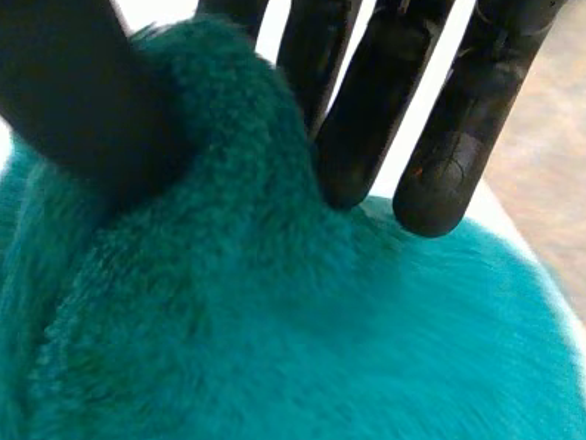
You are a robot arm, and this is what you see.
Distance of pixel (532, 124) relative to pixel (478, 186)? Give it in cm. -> 10.5 cm
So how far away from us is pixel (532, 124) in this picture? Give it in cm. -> 76.1 cm
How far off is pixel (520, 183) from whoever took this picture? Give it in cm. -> 74.5 cm
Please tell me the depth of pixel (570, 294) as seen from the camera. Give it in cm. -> 65.6 cm
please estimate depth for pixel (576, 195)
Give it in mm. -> 688 mm
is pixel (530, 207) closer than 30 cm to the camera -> no
